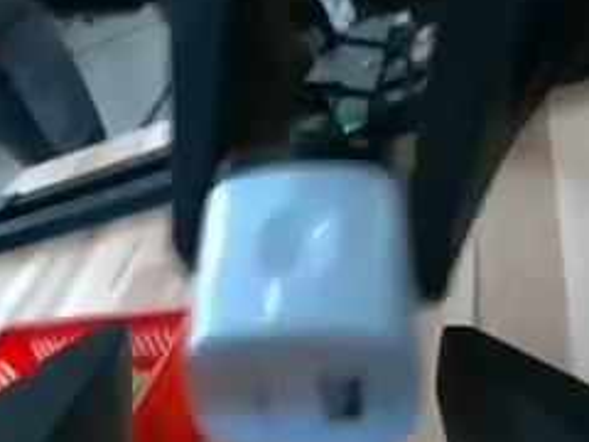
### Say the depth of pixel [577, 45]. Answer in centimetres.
15.3 cm

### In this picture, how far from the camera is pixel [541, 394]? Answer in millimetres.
85 mm

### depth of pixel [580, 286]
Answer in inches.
15.0 in

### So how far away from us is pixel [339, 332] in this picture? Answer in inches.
3.6 in

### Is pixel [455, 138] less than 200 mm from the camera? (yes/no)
Yes

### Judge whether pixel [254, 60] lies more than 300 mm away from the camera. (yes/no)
No

